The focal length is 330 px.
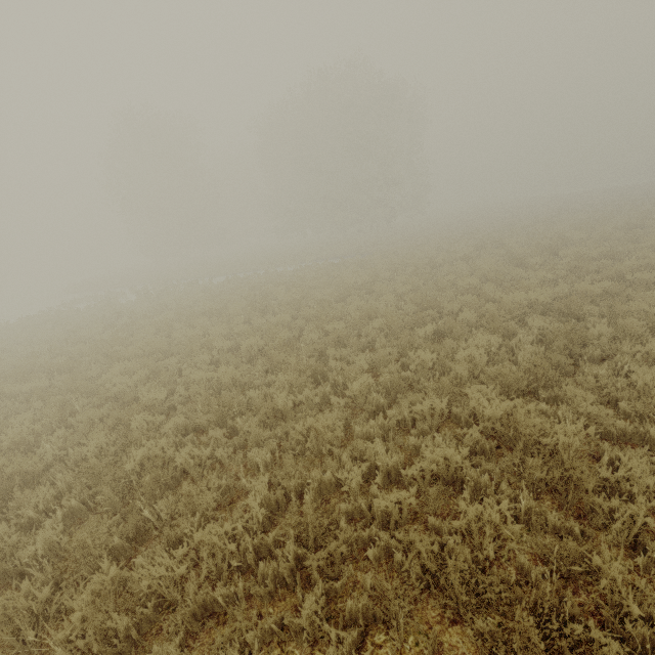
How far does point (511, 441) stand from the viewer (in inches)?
174

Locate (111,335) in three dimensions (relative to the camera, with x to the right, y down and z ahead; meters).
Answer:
(-8.53, 0.30, 12.91)

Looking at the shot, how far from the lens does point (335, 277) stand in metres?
16.9

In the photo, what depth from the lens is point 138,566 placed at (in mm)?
3693

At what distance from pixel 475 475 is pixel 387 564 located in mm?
1436

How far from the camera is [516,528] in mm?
3104

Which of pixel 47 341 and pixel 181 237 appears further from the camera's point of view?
pixel 181 237

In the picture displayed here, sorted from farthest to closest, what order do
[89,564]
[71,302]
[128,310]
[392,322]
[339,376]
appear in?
[71,302], [128,310], [392,322], [339,376], [89,564]

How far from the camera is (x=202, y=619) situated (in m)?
3.25

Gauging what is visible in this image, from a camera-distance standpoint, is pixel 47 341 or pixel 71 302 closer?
pixel 47 341

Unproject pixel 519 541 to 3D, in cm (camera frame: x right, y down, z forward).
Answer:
(202, 225, 344)

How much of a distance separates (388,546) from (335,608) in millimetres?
768

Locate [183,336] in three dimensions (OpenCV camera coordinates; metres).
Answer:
(-5.11, 0.31, 11.63)

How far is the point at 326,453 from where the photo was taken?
4906 millimetres

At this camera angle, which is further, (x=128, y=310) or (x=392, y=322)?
(x=128, y=310)

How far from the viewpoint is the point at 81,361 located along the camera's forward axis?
10.4 metres

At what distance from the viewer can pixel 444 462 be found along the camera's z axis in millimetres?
4121

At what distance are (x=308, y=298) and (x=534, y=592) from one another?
11366 mm

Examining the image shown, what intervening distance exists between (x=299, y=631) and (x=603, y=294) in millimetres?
10194

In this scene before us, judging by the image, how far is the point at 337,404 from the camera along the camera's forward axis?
6000 mm

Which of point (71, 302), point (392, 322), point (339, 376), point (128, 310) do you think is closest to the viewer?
point (339, 376)
